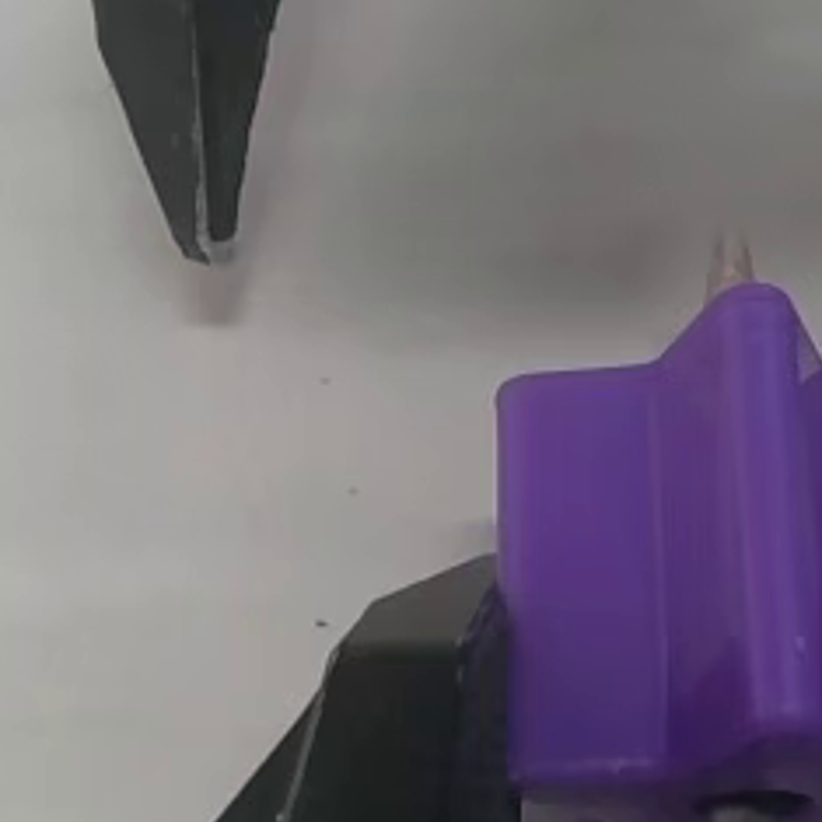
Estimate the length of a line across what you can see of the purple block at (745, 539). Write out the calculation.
Real size ≈ 3.1 cm
Opposite edges: (731, 289), (761, 795)
Apparent size = √((761 - 731)² + (795 - 289)²) = 507 px
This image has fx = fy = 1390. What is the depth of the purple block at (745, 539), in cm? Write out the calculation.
Distance from the camera = focal length × real size / apparent size = 1390 × 3.1 / 507 = 8.5 cm
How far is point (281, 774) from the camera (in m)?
0.071
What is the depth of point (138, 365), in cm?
12.0
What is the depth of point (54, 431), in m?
0.117
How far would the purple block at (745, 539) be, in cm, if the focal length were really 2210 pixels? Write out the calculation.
Distance from the camera = focal length × real size / apparent size = 2210 × 3.1 / 507 = 13.5 cm
